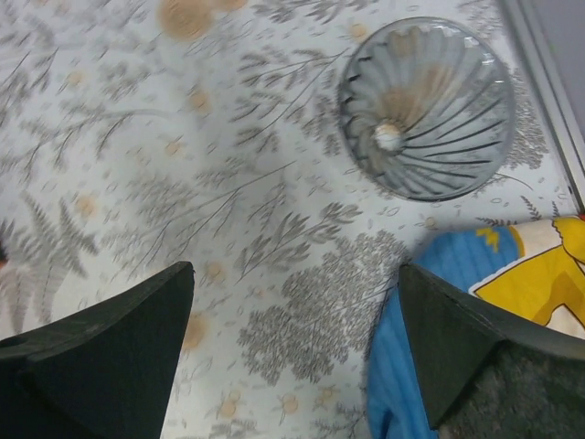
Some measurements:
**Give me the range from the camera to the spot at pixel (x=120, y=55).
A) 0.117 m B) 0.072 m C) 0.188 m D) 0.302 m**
D) 0.302 m

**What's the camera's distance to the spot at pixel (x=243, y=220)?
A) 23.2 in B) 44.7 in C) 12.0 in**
C) 12.0 in

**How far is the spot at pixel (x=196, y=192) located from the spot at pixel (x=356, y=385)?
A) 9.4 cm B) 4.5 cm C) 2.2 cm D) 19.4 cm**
D) 19.4 cm

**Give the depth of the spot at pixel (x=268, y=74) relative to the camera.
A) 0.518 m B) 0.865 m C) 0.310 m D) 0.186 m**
C) 0.310 m

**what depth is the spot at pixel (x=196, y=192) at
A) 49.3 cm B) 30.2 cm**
B) 30.2 cm

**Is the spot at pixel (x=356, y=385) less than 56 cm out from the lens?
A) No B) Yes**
B) Yes

